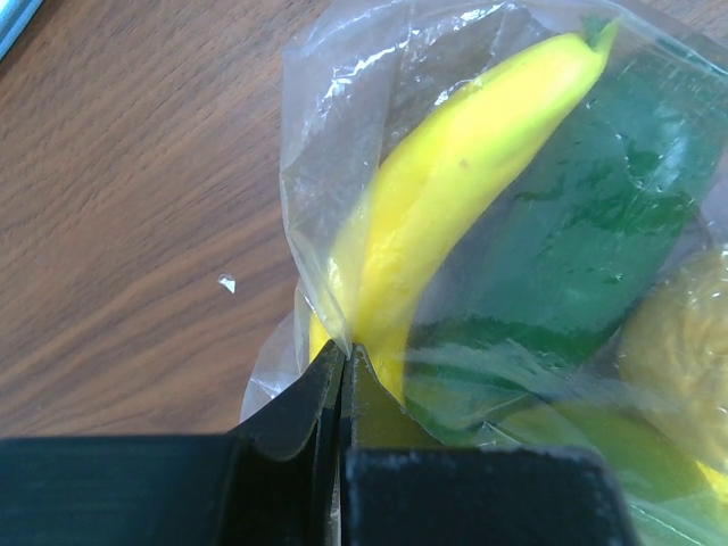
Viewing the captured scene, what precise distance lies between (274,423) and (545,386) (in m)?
0.141

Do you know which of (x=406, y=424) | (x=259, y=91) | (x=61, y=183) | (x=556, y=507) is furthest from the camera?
(x=61, y=183)

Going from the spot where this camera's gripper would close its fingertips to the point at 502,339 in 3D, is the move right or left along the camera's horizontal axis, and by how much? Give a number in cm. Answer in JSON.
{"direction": "right", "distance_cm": 6.2}

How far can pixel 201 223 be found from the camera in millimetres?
179

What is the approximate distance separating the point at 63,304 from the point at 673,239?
0.857 ft

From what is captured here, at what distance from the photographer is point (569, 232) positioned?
0.526ft

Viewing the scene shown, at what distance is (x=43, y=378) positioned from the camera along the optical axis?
0.237 metres

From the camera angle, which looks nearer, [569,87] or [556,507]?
[556,507]

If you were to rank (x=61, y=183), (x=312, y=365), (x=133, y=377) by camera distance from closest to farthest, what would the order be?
(x=312, y=365)
(x=61, y=183)
(x=133, y=377)

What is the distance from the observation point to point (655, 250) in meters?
0.155

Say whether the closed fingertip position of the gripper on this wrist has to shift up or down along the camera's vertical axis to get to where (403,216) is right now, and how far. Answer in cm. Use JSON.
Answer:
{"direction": "up", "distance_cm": 4.5}

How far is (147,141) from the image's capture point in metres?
0.166

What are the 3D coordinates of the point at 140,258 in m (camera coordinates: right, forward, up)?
(-0.100, 0.191, 0.008)

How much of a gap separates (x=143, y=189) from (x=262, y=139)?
0.056 m

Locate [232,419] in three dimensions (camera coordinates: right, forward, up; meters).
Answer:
(-0.026, 0.083, -0.027)

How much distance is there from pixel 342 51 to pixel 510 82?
57 millimetres

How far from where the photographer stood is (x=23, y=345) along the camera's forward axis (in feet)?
0.746

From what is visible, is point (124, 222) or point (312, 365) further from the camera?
point (124, 222)

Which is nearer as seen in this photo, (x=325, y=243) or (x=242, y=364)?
(x=325, y=243)

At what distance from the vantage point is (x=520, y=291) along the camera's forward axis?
0.567ft

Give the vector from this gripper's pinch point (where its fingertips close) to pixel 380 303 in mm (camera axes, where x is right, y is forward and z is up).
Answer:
(11, 13, 15)

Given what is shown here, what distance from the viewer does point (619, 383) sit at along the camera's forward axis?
0.174 meters

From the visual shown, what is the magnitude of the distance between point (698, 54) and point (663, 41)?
0.011 metres

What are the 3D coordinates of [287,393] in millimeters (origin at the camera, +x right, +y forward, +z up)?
(-19, 97, -26)

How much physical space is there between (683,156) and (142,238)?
0.204 m

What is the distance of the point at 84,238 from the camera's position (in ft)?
0.627

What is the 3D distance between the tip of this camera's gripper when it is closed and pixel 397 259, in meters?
0.036
